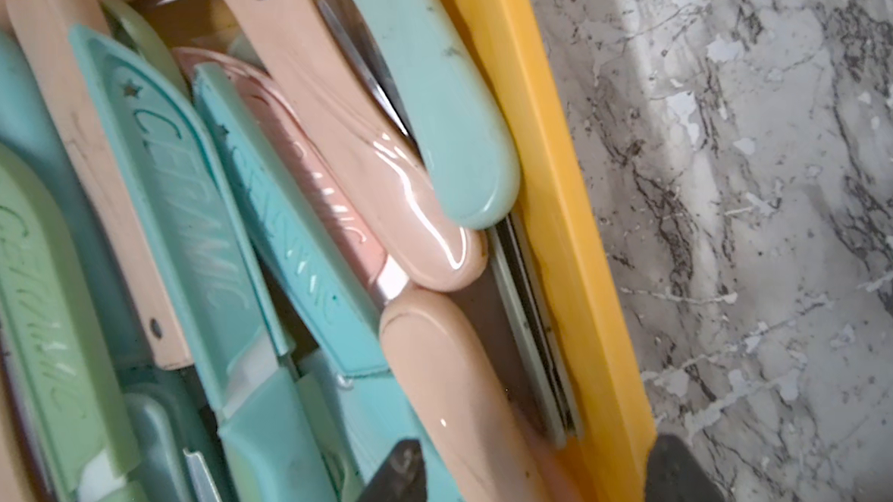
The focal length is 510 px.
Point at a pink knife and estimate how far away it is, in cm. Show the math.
Position in the image: (459, 396)
Opposite edges: (457, 485), (531, 449)
Apparent size = sqrt((531 - 457)^2 + (485 - 449)^2) = 82 px
Real size ≈ 2.0 cm
Distance = focal length * real size / apparent size = 510 * 2.0 / 82 = 12.4 cm
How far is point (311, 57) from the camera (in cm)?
13.0
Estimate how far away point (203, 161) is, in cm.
12.4
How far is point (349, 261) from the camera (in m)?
0.136
